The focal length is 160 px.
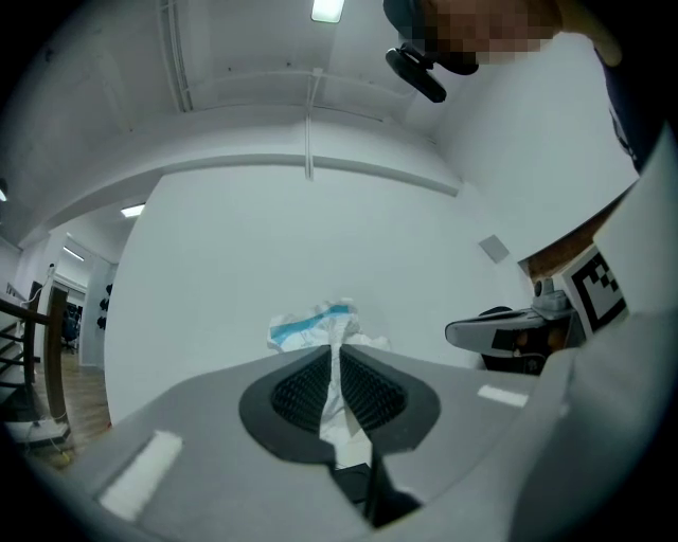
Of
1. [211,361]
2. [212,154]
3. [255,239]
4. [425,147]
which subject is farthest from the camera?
[425,147]

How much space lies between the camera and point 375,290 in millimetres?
662

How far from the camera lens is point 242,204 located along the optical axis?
0.690m

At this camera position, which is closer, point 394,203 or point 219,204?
point 219,204

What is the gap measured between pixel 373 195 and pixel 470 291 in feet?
2.709

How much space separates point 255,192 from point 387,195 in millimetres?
761

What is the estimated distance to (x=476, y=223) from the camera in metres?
1.032

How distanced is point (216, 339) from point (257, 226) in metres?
0.494

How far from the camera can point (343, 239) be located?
0.725 m

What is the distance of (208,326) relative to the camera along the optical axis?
47.5cm

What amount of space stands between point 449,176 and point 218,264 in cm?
185.6

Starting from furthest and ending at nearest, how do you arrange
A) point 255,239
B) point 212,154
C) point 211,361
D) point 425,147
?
point 425,147 > point 212,154 > point 255,239 > point 211,361

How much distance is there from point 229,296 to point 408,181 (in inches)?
51.42

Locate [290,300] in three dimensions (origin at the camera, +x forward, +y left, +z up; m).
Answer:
(0.579, 0.170, -0.119)

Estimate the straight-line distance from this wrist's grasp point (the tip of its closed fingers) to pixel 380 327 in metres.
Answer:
0.557

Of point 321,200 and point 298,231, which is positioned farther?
point 321,200

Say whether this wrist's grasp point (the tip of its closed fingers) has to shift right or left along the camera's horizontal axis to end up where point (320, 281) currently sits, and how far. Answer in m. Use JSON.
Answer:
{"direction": "left", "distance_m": 0.071}

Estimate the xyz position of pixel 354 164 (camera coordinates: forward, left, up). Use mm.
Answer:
(926, -118, 676)

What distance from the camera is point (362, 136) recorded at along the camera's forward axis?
110.5 cm

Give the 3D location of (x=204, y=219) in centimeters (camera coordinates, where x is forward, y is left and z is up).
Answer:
(62.0, 62.7, 23.5)

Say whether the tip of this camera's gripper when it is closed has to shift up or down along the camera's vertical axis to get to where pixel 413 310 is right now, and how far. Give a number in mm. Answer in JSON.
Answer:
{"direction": "down", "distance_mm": 136}

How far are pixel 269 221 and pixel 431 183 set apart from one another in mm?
1216

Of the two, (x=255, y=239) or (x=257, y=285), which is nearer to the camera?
(x=257, y=285)

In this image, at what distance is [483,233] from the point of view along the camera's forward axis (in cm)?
98.9

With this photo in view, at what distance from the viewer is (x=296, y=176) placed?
82.9cm

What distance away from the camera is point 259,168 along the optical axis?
806 mm

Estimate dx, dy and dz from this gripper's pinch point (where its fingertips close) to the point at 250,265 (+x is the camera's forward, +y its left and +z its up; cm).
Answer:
(48.5, 35.0, 6.7)
